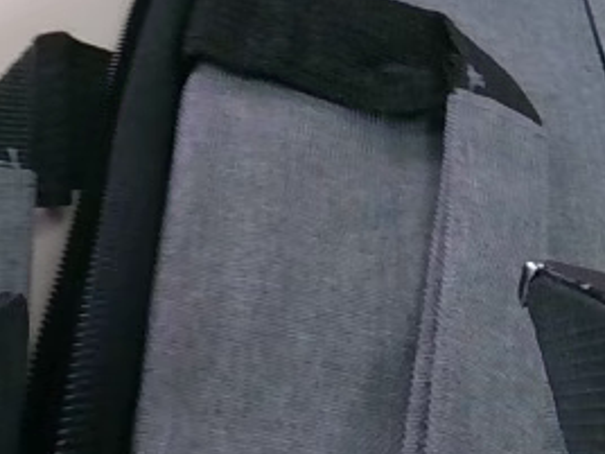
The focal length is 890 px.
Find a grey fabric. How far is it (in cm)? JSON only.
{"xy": [299, 197], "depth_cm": 13.3}
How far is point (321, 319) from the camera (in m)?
0.12
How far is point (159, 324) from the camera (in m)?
0.12
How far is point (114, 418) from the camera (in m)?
0.11
